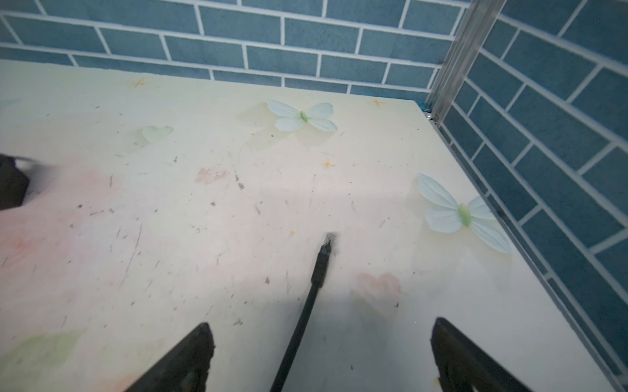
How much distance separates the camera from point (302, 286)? Estimated at 17.2 cm.
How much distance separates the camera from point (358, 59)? Estimated at 38.9 cm.
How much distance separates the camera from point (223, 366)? Estimated at 13.5 cm.
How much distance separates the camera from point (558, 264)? Estimated at 24.7 cm.
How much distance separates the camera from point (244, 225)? Estimated at 20.0 cm.
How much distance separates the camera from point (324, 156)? Estimated at 27.6 cm.
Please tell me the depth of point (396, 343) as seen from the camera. Approximately 15.5 cm.
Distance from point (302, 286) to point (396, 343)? About 7.6 cm.
